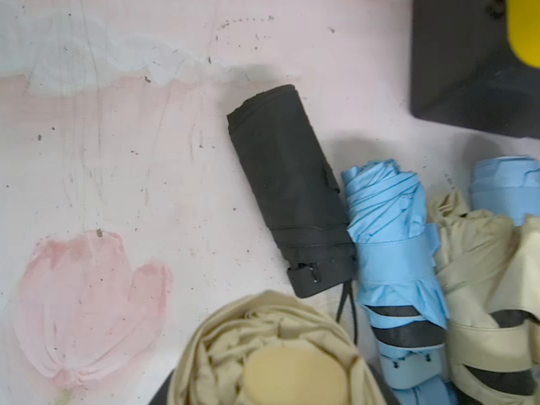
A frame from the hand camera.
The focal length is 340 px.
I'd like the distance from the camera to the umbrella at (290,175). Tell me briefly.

About 258 mm from the camera.

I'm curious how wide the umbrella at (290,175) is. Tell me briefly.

Around 63 mm across.

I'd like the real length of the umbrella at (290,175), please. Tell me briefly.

around 152 mm

